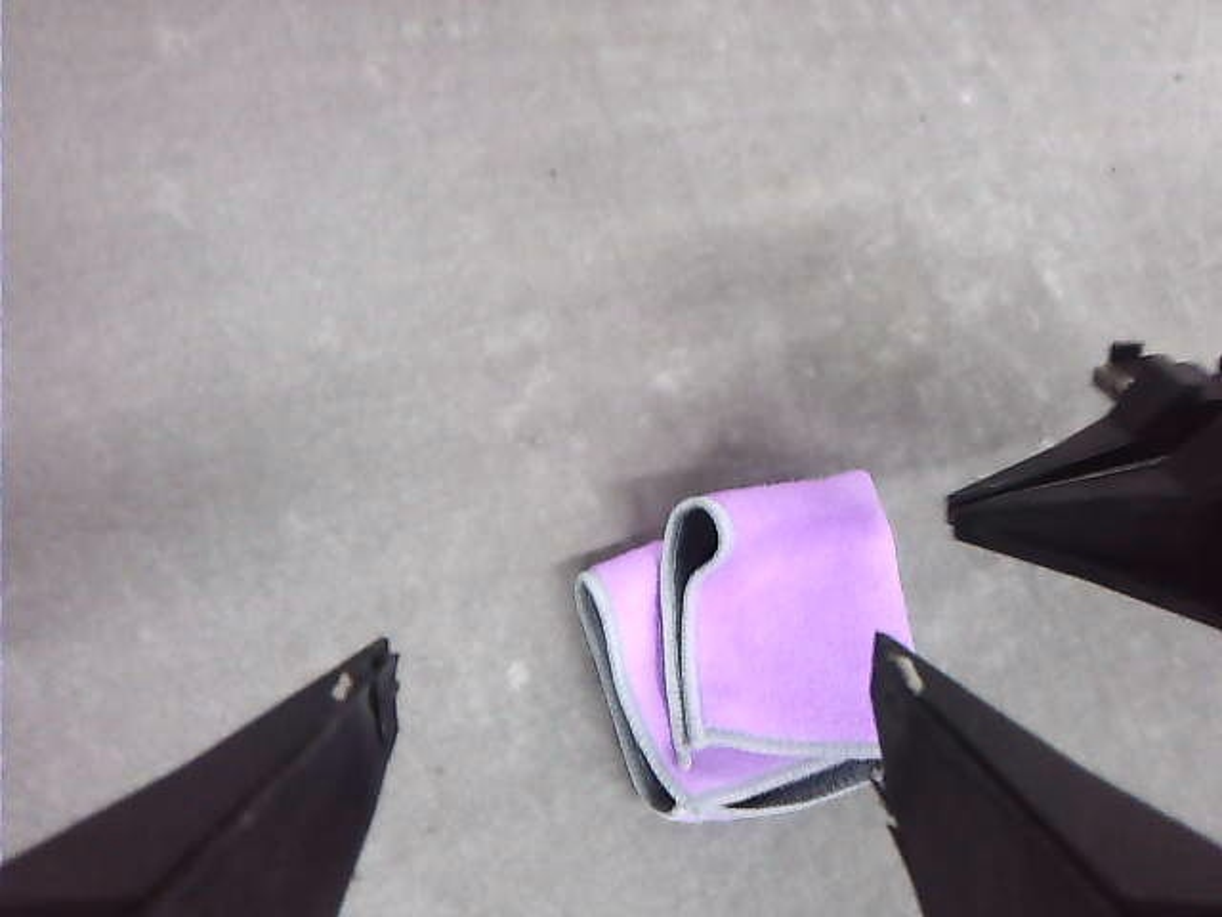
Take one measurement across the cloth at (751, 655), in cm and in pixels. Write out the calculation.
Actual size ≈ 12.8 cm
Endpoints: (719, 494), (782, 811)
Size in the image = √((782 - 719)² + (811 - 494)²) = 323 px
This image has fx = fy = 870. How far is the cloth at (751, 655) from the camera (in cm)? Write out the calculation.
Depth = focal length · actual size / size in the image = 870 · 12.8 / 323 = 34.5 cm
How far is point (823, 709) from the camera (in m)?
0.347
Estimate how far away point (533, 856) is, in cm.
32.3
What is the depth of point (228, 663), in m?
0.309
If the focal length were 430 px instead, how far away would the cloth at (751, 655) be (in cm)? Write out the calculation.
Depth = focal length · actual size / size in the image = 430 · 12.8 / 323 = 17.0 cm
